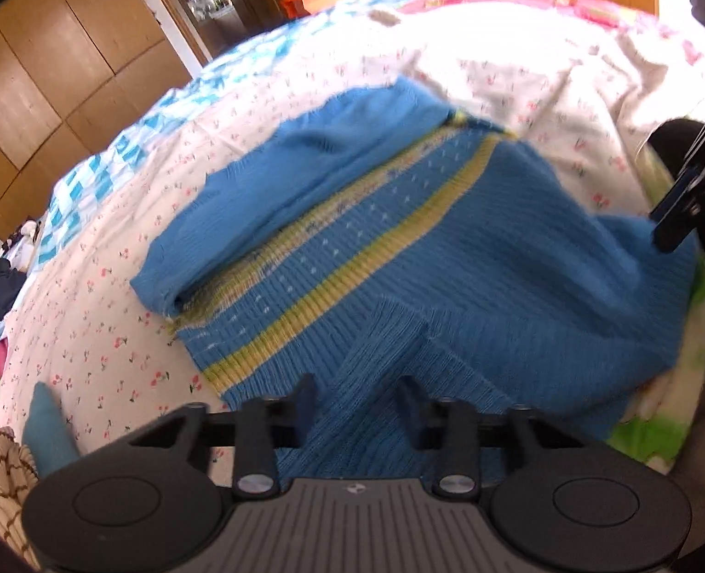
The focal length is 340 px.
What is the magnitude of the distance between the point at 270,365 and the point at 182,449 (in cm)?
14.6

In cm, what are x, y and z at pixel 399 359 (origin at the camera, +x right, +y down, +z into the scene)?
(2.2, 3.5, 15.9)

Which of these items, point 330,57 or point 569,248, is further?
point 330,57

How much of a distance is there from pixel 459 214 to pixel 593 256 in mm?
98

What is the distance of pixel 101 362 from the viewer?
27.6cm

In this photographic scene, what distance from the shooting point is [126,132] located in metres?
0.885

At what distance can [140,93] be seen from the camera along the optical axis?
5.428ft

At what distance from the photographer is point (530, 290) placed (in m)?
0.175

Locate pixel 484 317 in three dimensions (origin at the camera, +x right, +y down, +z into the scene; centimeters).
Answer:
(7.2, 1.6, 17.7)

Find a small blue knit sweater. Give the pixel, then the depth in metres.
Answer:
(398,240), 0.238 metres

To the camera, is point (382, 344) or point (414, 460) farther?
point (382, 344)

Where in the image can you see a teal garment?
(47, 419)

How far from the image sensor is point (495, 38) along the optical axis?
405 millimetres

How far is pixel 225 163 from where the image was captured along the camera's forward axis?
419 mm

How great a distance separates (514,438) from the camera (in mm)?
76

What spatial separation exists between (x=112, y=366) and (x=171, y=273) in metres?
0.113

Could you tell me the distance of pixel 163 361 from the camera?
9.93 inches

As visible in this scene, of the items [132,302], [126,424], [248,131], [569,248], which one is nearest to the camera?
[569,248]

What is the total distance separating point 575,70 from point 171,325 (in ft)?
1.717
